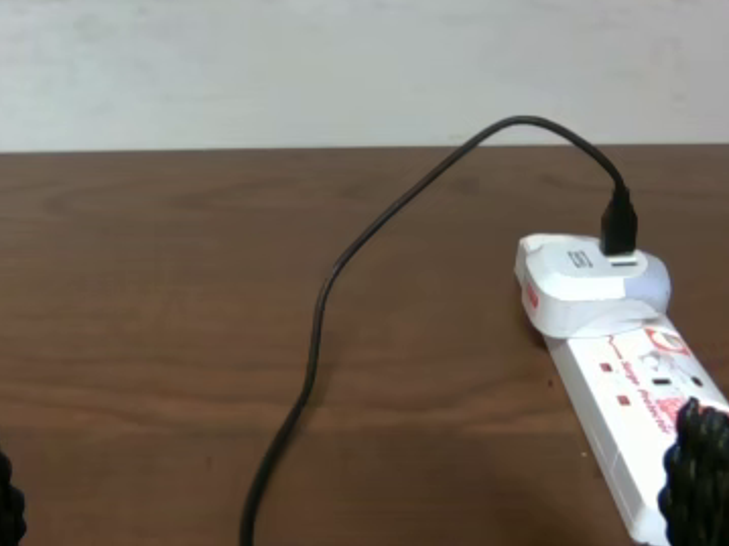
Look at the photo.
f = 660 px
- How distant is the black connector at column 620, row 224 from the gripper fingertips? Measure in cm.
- Approximately 28.5 cm.
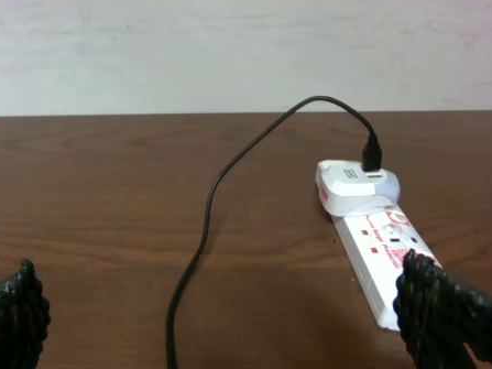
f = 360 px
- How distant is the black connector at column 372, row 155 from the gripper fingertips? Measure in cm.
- Approximately 28.6 cm.
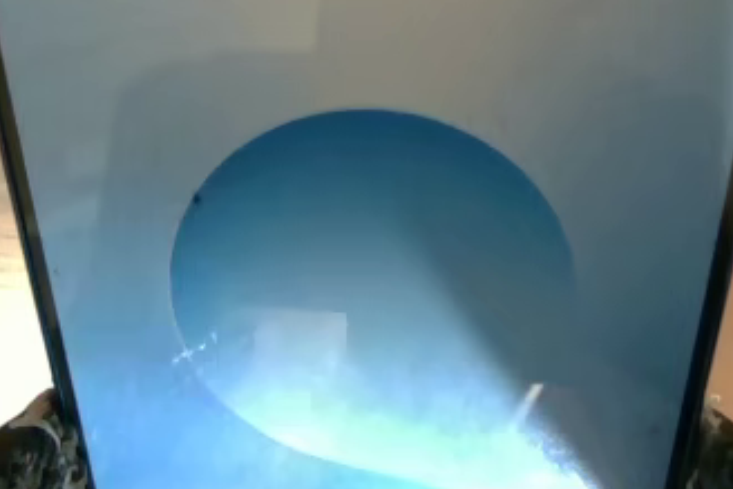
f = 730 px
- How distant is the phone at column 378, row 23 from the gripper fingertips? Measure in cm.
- Approximately 5.7 cm.
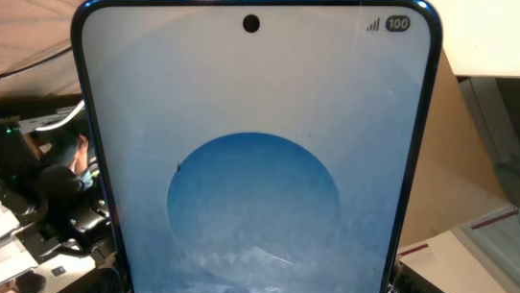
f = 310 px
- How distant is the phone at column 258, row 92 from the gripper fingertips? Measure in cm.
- Approximately 5.5 cm.
